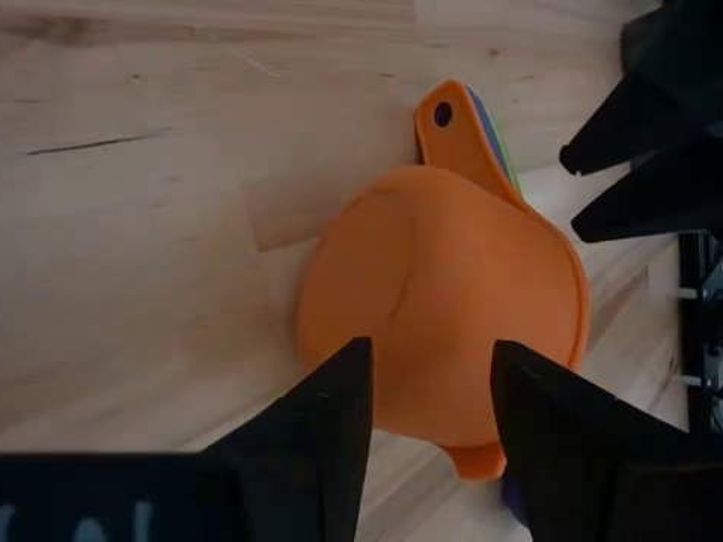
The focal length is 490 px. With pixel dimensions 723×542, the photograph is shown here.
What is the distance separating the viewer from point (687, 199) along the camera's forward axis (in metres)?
0.169

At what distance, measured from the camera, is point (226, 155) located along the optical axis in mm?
151

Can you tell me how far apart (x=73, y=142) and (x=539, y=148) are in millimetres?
250

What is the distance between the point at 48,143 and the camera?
12.0 centimetres

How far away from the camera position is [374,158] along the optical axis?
0.640 feet

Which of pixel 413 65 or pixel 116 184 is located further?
pixel 413 65

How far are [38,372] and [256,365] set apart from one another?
0.059 metres

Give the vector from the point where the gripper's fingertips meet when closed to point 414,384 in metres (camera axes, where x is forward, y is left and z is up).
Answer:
(0.015, 0.003, -0.009)

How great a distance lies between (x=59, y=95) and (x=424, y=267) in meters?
0.097

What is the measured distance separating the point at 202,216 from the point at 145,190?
0.017 metres

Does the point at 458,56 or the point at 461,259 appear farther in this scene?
the point at 458,56

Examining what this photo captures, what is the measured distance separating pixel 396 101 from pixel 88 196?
125 mm

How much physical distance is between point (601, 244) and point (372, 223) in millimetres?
289

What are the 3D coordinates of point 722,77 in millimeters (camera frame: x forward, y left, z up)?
(133, -104, 56)

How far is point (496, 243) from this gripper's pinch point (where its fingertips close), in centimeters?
3.7

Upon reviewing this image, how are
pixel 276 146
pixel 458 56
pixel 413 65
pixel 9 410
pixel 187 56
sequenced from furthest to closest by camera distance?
pixel 458 56 > pixel 413 65 > pixel 276 146 > pixel 187 56 > pixel 9 410

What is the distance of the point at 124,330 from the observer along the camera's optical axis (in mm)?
132

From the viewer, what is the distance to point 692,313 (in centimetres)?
52.4

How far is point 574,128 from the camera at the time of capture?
0.327 metres

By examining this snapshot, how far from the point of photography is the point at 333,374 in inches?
3.25

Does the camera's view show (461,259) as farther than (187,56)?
No

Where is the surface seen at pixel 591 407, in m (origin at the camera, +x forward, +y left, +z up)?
(0.068, -0.033, -0.020)

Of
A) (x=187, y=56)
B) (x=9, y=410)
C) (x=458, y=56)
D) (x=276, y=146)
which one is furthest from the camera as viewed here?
(x=458, y=56)

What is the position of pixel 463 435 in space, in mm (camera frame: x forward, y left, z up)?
(128, -27, -44)

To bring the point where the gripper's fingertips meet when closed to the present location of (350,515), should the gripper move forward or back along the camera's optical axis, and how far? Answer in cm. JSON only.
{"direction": "back", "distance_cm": 2.7}

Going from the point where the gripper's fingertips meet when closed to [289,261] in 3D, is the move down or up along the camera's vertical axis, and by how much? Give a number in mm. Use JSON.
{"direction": "up", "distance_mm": 23}

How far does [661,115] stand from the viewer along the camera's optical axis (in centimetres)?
13.9
